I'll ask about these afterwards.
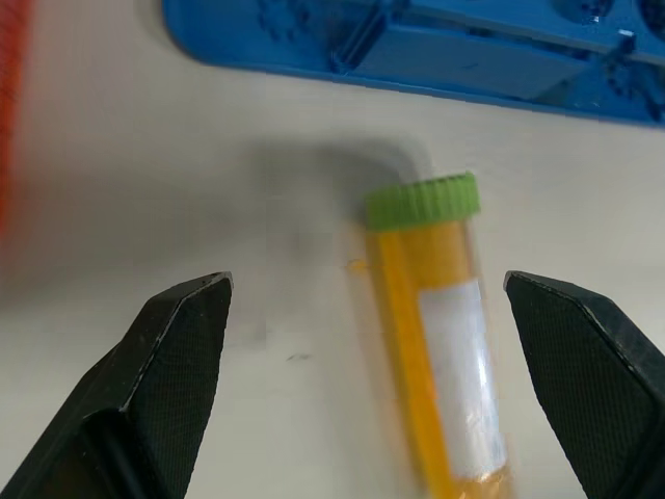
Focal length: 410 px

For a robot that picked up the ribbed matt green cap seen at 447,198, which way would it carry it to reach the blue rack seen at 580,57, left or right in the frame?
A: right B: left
A

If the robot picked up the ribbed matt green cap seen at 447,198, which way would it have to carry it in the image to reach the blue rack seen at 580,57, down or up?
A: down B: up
B

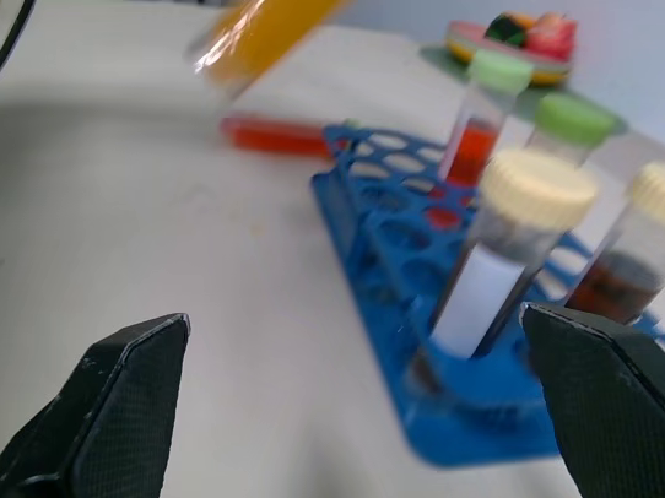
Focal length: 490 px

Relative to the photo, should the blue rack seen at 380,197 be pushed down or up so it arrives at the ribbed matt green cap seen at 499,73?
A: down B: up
B

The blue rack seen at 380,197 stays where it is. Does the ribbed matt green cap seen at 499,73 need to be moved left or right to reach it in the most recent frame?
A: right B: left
B

